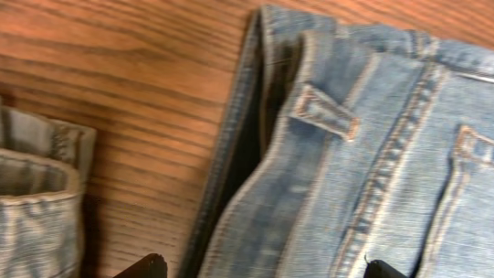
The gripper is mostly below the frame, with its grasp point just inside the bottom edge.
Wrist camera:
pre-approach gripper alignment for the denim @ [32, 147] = left by 11.1 cm, then up by 1.8 cm
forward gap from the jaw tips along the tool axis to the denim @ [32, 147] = 5.8 cm
